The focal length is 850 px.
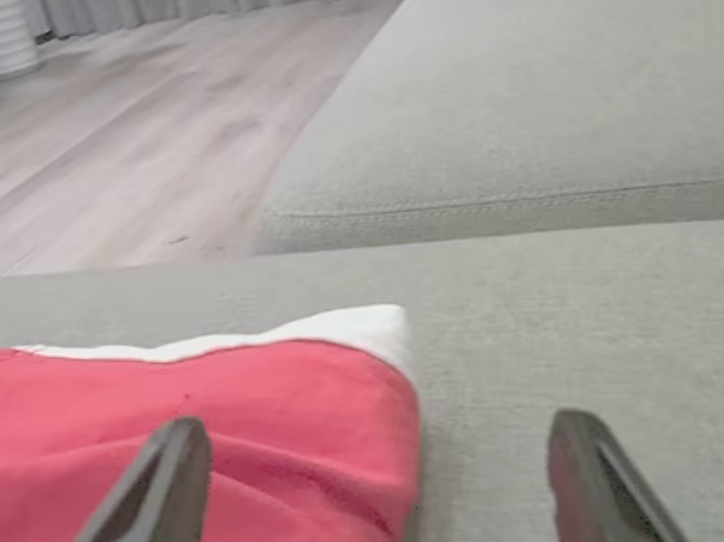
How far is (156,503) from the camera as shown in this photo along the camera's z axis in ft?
0.301

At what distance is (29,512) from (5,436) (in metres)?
0.032

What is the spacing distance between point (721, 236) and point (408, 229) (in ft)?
0.786

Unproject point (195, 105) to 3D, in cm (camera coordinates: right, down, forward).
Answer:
(-46.2, -45.4, 242.0)

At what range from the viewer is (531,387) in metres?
0.272

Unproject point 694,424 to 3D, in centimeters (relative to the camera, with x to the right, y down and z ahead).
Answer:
(9.8, 4.5, 24.3)

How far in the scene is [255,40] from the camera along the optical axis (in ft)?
10.321

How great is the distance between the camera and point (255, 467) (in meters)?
0.195

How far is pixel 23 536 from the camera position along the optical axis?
18.5cm

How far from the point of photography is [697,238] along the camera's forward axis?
380 millimetres

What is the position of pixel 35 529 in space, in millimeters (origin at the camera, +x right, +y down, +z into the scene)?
(-74, 58, 185)

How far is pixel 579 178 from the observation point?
560 millimetres

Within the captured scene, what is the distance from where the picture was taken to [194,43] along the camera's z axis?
3298 mm

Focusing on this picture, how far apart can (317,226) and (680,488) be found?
0.405 meters

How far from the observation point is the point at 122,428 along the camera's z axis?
208 mm

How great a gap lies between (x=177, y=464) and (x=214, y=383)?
0.119m

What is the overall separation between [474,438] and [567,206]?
332mm
